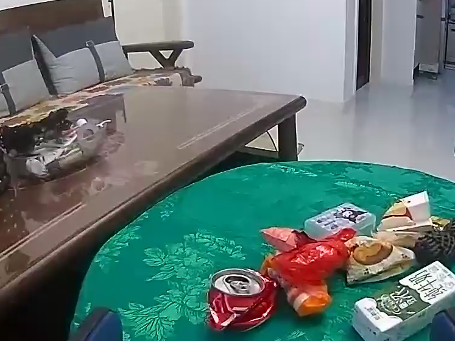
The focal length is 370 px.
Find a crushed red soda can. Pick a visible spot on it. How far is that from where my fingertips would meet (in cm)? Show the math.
Where the fingertips would meet: at (272, 295), depth ≈ 13.1 cm
Crushed red soda can: at (242, 295), depth ≈ 35.3 cm
Forward = object depth - fingertip depth = 35.3 - 13.1 = 22.2 cm
Right of the fingertips ≈ -3.0 cm
Down from the fingertips ≈ 5.9 cm
Distance = √(forward² + right² + down²) = √(22.2² + (-3.0)² + 5.9²) = 23.2 cm
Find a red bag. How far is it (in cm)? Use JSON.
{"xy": [306, 265], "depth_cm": 37.1}
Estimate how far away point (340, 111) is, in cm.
270.5
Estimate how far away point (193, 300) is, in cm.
41.3
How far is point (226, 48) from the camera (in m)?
2.936
